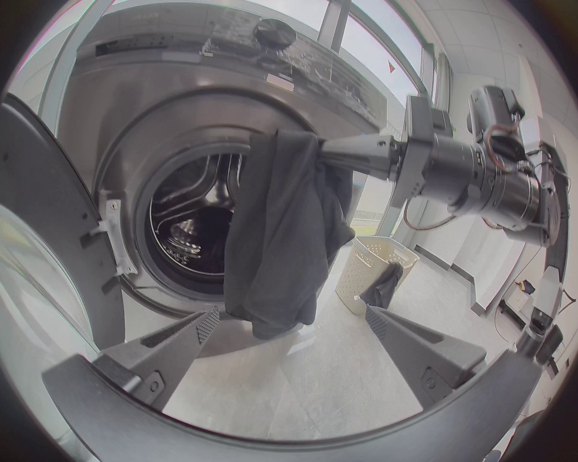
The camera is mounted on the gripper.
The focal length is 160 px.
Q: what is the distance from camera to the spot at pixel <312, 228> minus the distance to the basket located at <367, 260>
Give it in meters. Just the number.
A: -0.504
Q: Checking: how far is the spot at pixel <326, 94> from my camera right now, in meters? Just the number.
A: 0.199
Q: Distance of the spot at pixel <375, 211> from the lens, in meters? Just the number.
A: 1.625
